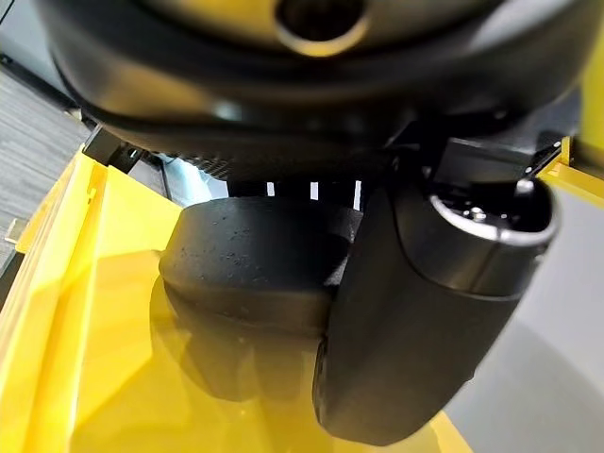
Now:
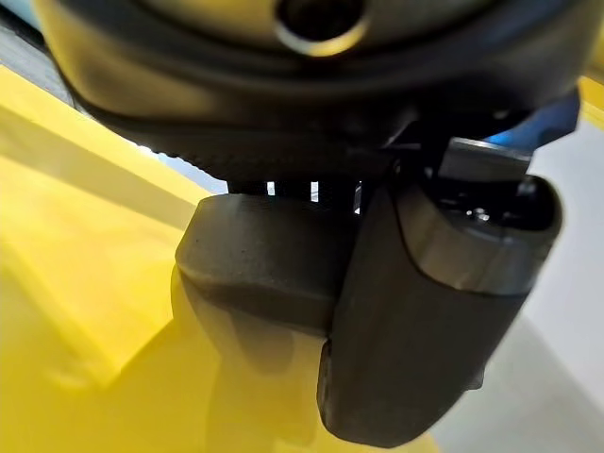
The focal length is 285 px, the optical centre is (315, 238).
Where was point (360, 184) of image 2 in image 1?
on the gripper
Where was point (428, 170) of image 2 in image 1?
on the gripper
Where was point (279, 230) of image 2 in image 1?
moved
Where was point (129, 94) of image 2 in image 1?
on the gripper
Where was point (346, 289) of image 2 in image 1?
on the gripper
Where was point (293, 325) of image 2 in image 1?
on the gripper
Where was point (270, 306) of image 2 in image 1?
on the gripper
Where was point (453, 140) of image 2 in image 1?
on the gripper
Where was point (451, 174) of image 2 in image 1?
on the gripper
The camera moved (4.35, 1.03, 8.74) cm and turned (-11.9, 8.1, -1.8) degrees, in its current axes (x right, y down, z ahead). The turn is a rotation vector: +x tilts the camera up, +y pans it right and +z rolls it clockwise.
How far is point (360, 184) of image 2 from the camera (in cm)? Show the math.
Same point in image 1: it moves with the camera, so can't triangulate
Depth: about 8.8 cm
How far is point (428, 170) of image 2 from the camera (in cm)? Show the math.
Same point in image 1: it moves with the camera, so can't triangulate
Depth: about 5.8 cm
